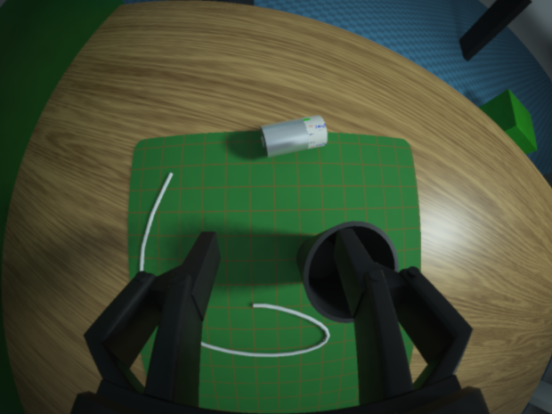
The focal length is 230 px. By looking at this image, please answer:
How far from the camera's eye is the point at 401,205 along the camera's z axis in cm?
23.6

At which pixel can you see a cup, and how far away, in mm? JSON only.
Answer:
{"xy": [328, 268], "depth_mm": 219}

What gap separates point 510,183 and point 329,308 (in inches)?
17.18

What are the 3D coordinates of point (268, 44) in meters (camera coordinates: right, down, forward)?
(-0.009, -0.223, 0.254)

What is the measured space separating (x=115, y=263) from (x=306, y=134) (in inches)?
9.97

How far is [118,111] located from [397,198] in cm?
36.8

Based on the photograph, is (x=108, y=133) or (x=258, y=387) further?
(x=108, y=133)

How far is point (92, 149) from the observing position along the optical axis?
22.3 cm

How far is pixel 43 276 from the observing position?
196 mm

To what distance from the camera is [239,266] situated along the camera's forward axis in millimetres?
218

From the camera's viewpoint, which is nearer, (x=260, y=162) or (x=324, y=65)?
(x=260, y=162)

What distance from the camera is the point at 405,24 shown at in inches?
41.84

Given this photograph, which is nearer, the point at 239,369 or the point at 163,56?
the point at 239,369

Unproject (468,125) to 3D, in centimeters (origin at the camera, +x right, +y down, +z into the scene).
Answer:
(32.1, -13.4, 26.3)

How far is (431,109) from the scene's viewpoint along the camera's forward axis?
0.259 m

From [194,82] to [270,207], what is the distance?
0.183 m

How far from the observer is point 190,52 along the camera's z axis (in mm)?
247

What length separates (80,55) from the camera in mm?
240

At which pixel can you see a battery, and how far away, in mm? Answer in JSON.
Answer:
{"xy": [293, 135], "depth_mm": 204}
